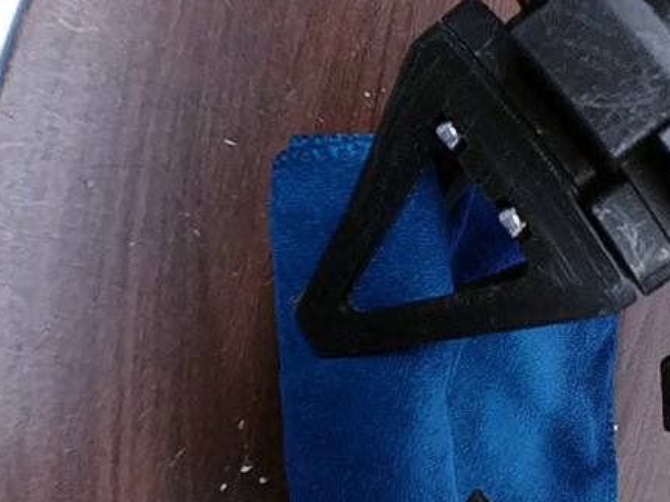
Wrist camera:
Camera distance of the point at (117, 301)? Roughly 142 millimeters.
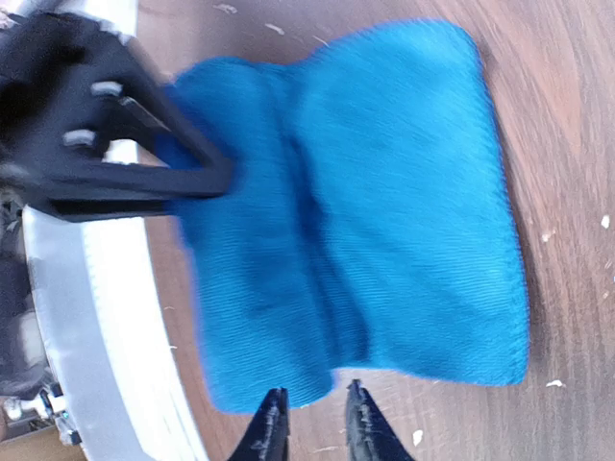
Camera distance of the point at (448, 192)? Roughly 114 millimeters.
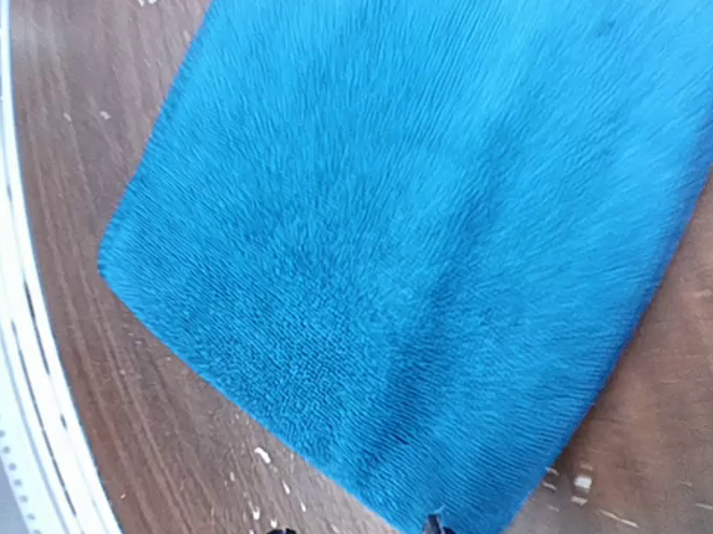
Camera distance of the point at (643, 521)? Roughly 98 millimeters.
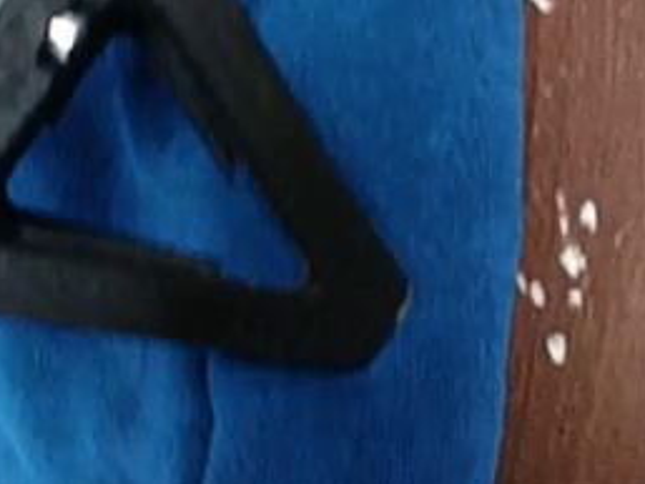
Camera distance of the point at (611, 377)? Roughly 137 millimeters.
